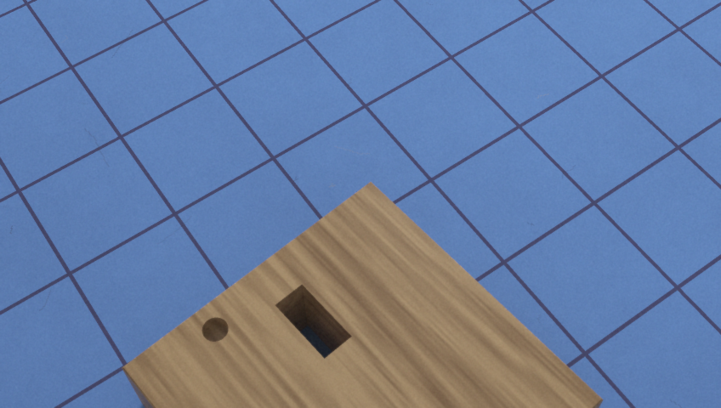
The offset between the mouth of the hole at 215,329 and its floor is 5mm.
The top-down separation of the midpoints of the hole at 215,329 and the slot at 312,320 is 32mm.
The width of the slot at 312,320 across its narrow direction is 12mm.
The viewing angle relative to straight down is 32°.
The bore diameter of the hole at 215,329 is 9mm.
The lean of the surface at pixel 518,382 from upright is 90°.
